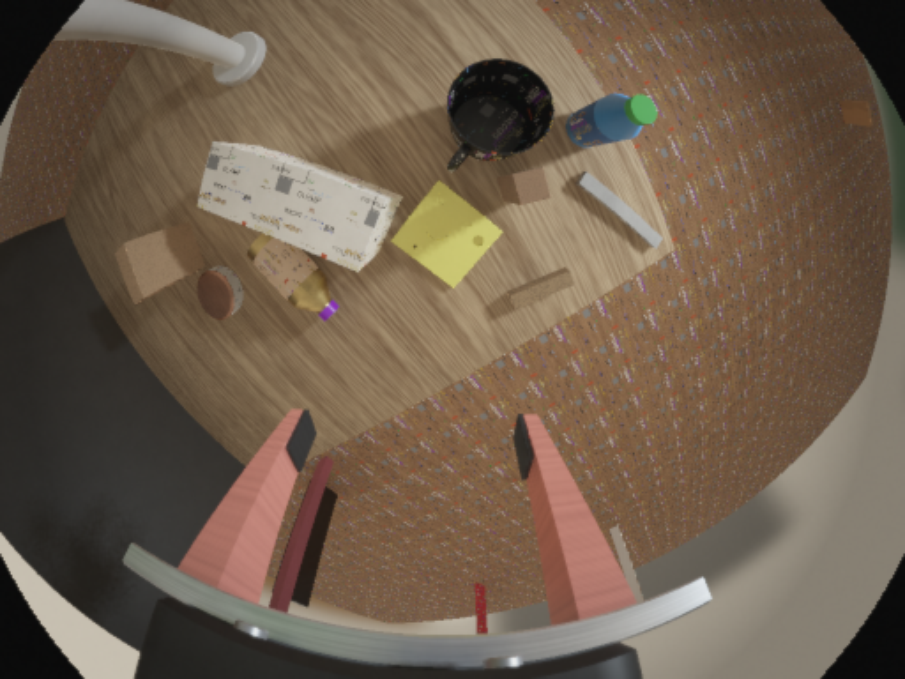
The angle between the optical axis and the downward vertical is 28 deg.
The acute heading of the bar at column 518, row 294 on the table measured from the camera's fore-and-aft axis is 65 deg.
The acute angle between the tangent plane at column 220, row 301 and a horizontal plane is 0 deg.
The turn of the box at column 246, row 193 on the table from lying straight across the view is 26 deg.
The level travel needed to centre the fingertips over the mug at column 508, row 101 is 16 centimetres.
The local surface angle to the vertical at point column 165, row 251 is 0 deg.
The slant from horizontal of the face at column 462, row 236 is 1 deg.
